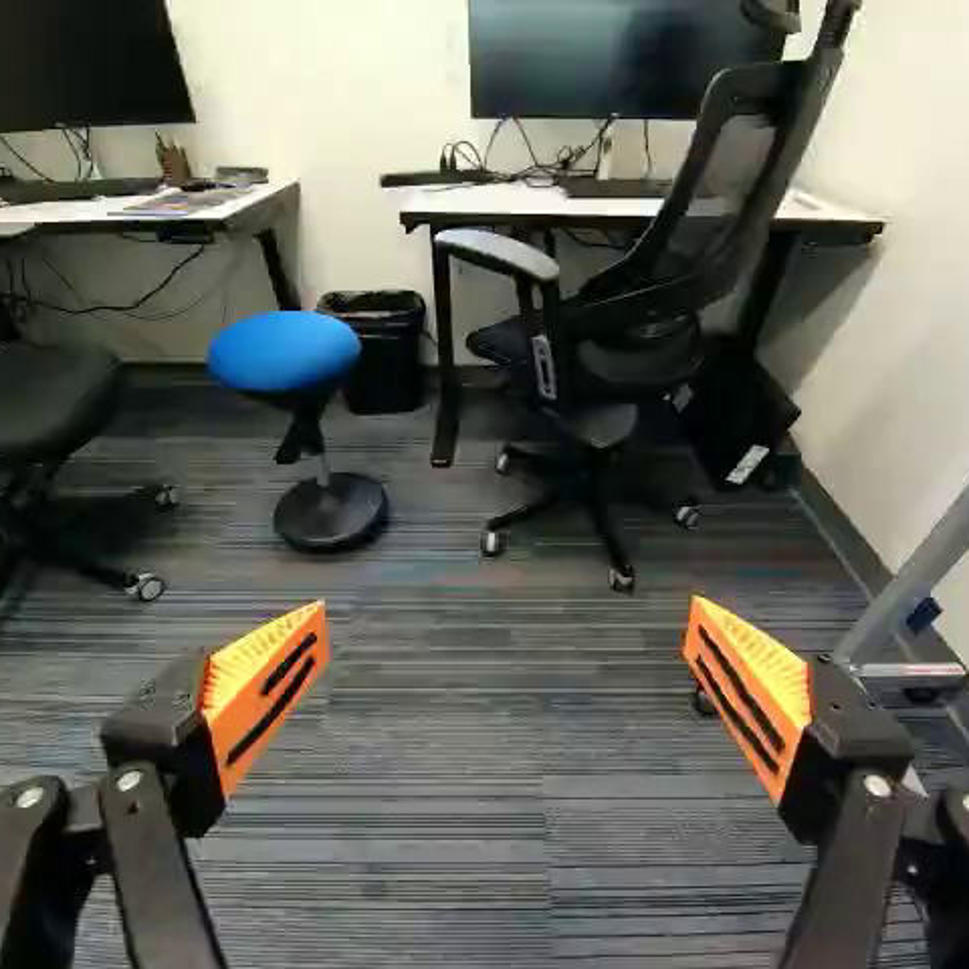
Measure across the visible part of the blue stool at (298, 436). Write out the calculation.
Actual size ≈ 60.9 cm
Opposite edges: (276, 311), (319, 551)
Apparent size = sqrt((319 - 276)^2 + (551 - 311)^2) = 244 px
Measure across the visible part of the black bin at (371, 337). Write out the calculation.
Actual size ≈ 44.4 cm
Opposite edges: (371, 293), (371, 412)
Apparent size = 412 - 293 = 119 px
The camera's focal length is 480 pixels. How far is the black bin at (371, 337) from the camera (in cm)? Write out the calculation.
Distance = focal length * actual size / apparent size = 480 * 44.4 / 119 = 179.1 cm
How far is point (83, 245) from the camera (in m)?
1.746
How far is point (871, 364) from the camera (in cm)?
128.0
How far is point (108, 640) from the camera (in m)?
1.150
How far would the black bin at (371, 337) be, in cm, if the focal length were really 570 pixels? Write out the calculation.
Distance = focal length * actual size / apparent size = 570 * 44.4 / 119 = 212.7 cm
